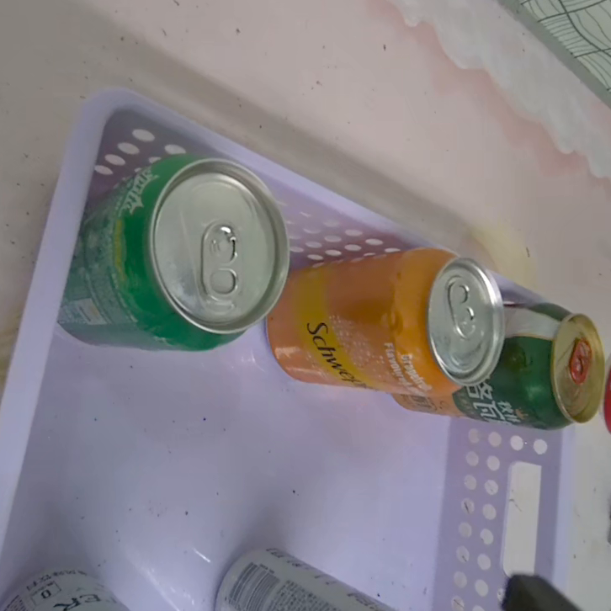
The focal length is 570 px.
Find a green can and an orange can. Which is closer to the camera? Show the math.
Green can: pixel (177, 274), depth ~ 18.1 cm
Orange can: pixel (390, 323), depth ~ 25.1 cm
Comparison: 18.1 < 25.1
Closer to the camera: green can
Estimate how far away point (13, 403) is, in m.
0.182
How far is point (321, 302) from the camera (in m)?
0.290
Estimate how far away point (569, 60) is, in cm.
58.4
